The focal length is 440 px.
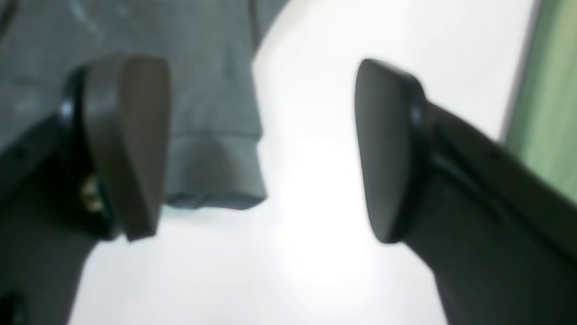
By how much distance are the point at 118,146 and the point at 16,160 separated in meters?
0.02

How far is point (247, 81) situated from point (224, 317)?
0.346ft

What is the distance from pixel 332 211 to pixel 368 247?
0.03m

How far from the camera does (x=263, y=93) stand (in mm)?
190

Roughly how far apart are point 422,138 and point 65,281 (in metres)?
0.07

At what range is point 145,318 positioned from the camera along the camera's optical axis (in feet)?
0.60

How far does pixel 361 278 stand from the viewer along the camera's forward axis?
23.5cm

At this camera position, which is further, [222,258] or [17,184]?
[222,258]

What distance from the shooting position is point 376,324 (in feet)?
0.81

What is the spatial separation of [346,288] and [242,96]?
116 millimetres

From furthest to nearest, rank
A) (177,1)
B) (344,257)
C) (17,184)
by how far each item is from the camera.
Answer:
1. (344,257)
2. (177,1)
3. (17,184)

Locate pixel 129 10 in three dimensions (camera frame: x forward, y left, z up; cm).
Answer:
(15.7, 6.0, 5.7)

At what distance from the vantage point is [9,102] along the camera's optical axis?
14.6cm

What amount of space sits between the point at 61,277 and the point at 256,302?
13.7 cm

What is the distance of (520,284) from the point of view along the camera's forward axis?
0.217ft

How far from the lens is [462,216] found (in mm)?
77

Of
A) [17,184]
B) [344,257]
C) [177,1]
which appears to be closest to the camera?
[17,184]

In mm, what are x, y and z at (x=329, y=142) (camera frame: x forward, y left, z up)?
(211, -19, 10)

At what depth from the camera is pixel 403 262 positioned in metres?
0.25

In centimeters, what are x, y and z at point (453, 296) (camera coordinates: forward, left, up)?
(8.4, -3.0, -2.4)

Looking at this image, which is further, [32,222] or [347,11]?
[347,11]

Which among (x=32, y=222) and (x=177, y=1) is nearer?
(x=32, y=222)

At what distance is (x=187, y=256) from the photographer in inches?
7.37
